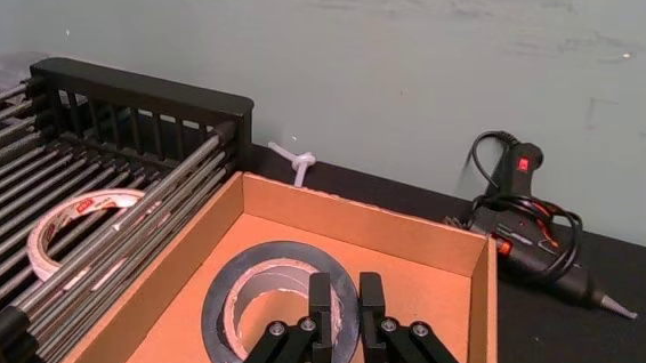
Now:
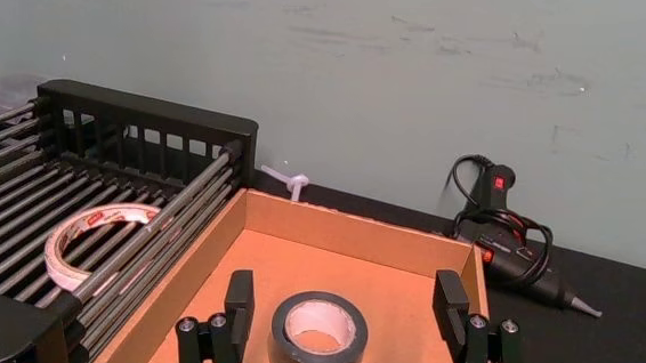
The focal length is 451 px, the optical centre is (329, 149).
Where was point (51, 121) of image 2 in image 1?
[47, 102]
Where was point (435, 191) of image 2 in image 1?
[454, 170]
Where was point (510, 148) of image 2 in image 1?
[538, 124]
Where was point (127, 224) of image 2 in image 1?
[119, 210]
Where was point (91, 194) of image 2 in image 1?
[87, 178]
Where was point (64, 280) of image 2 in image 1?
[43, 274]
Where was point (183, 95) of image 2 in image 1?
[185, 69]
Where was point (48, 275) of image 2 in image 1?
[31, 268]
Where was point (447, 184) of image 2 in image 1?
[468, 163]
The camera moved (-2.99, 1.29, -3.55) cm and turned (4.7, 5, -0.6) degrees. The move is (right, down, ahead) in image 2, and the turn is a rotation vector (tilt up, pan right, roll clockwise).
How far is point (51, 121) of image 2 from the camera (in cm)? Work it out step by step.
In image 1: (47, 102)
Lens distortion: small
Corrected for the turn = (47, 102) rotated by (-4.7, -5, 0.6) degrees = (-9, 134)
Shift in x = -9 - 51 = -60 px
Pixels from centre = -9 - 329 = -338 px
Depth = (focal length * move right - pixels from centre * move ahead) / shift = (451 * (-2.99) - (-338) * (-3.55)) / (-60) = (-1348.49 - 1199.9) / (-60) = -2548.39 / (-60) = 42.5 cm
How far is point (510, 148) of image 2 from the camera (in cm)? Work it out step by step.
In image 1: (538, 124)
Lens distortion: small
Corrected for the turn = (538, 124) rotated by (-4.7, -5, 0.6) degrees = (492, 163)
Shift in x = 492 - 510 = -18 px
Pixels from centre = 492 - 329 = 163 px
Depth = (focal length * move right - pixels from centre * move ahead) / shift = (451 * (-2.99) - 163 * (-3.55)) / (-18) = (-1348.49 - (-578.65)) / (-18) = -769.84 / (-18) = 42.8 cm
